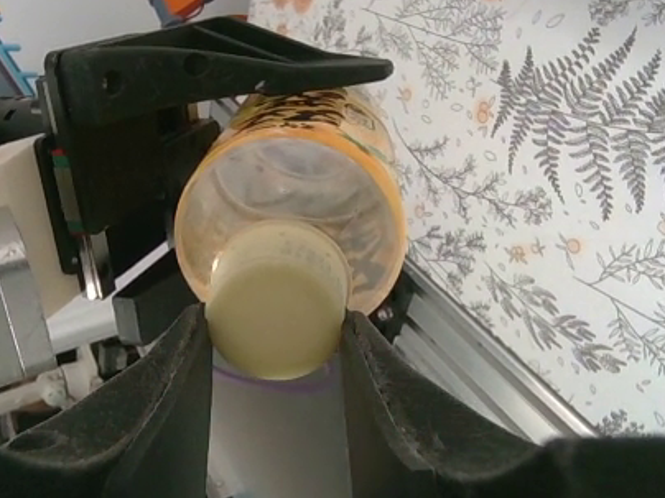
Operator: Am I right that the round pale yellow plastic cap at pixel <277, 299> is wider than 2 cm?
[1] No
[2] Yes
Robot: 2
